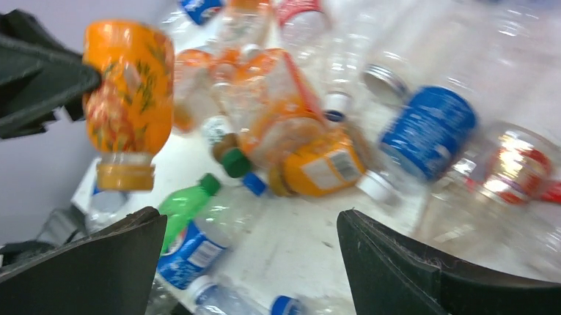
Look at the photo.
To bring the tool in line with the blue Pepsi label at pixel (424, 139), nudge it right.
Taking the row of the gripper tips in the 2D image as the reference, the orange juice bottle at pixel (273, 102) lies above it.
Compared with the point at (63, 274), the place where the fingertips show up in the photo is higher.
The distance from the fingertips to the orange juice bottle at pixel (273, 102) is 25 cm.
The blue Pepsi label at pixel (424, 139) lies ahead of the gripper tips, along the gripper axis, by 12 cm.
